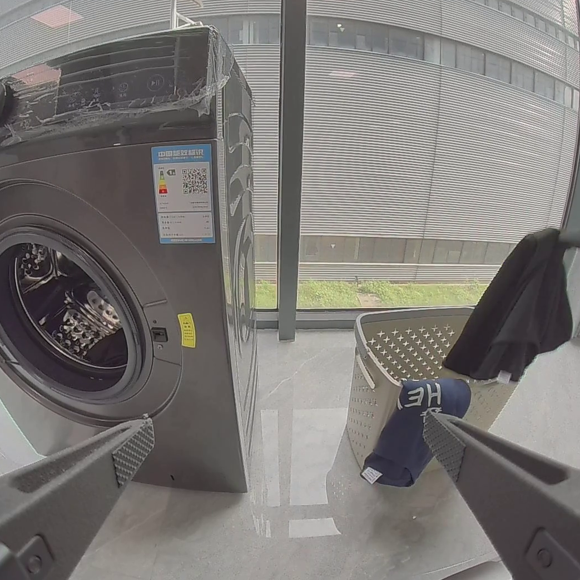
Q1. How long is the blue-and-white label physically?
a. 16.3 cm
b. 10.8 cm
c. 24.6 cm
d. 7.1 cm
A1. b

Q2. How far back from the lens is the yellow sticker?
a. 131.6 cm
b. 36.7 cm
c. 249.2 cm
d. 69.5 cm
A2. b

